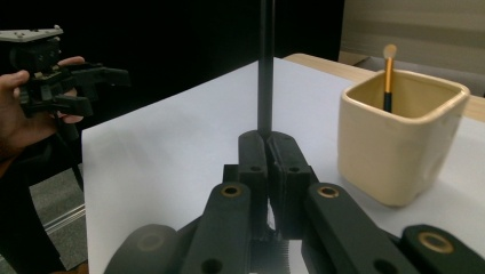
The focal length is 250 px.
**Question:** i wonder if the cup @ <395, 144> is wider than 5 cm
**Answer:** yep

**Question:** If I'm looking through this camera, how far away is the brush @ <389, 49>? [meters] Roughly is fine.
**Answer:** 0.25 m from the camera.

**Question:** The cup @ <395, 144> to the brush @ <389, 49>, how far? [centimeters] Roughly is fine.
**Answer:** The distance is about 11 cm.

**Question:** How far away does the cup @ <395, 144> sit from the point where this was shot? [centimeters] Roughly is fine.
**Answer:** I'd say 20 cm.

